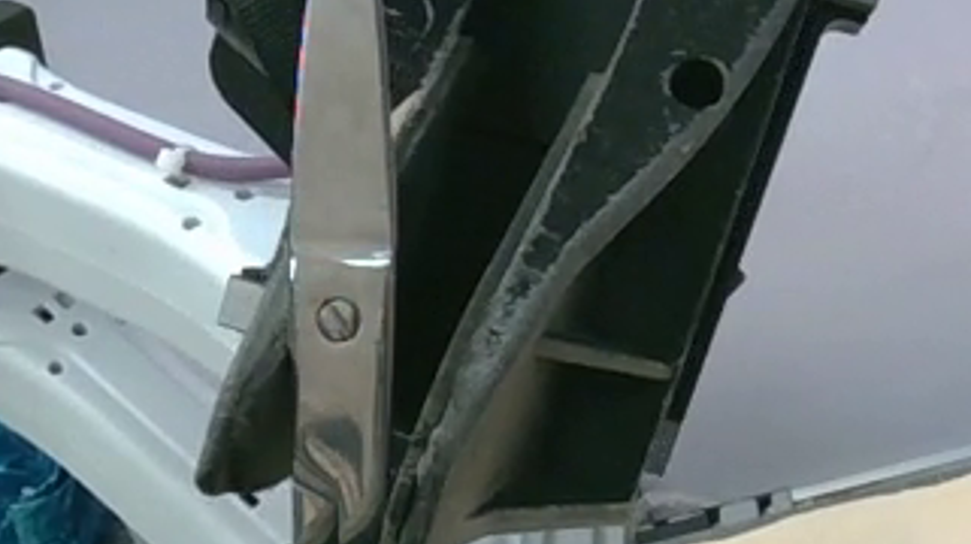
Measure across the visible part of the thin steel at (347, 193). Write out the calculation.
True size ≈ 1.0 cm
Endpoints: (294, 193), (394, 193)
Size in pixels = 394 - 294 = 100 px
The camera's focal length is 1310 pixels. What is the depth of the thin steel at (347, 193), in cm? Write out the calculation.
Depth = focal length · true size / size in pixels = 1310 · 1.0 / 100 = 13.1 cm
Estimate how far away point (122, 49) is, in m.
0.719
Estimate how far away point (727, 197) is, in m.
0.193
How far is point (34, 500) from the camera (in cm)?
93.6
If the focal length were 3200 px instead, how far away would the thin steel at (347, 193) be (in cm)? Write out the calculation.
Depth = focal length · true size / size in pixels = 3200 · 1.0 / 100 = 32.0 cm
